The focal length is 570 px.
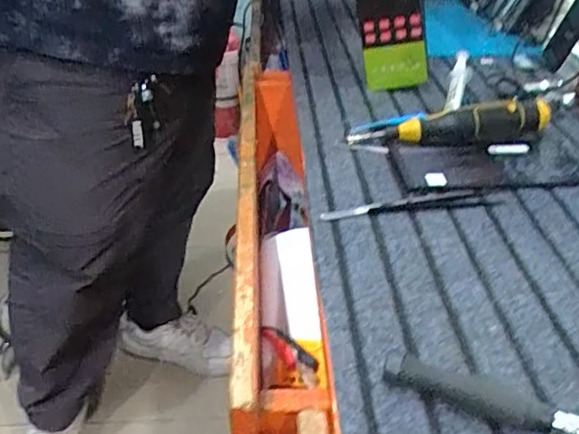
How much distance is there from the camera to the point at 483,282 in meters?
0.442

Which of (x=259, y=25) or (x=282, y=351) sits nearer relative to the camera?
(x=282, y=351)

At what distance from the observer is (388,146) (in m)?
0.623

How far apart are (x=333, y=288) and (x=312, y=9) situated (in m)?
0.887

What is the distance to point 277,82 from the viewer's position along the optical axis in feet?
2.855

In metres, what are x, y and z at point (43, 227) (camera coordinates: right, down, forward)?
(-0.359, 0.016, 0.833)

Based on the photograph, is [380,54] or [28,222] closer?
[380,54]

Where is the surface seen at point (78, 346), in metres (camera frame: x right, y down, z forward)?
(-0.374, 0.229, 1.011)

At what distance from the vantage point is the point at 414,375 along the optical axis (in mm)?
358

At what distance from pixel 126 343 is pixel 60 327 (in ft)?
1.463

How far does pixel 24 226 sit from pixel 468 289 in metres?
0.677

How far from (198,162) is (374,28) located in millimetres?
500

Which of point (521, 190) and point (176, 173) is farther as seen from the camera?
point (176, 173)

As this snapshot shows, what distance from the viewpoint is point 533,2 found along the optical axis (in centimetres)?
92.5

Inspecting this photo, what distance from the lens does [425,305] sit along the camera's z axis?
16.54 inches

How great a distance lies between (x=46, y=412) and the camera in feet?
3.451

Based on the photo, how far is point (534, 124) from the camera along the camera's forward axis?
62.6cm

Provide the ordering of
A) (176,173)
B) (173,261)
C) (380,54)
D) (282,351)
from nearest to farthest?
(282,351) → (380,54) → (176,173) → (173,261)

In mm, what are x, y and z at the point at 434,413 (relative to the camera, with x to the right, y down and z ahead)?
(87, 117, 341)

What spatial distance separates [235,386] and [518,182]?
354mm

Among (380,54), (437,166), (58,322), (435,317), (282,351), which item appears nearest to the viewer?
(435,317)

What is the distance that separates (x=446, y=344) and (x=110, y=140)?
603mm

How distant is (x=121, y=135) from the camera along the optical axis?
83.6 centimetres
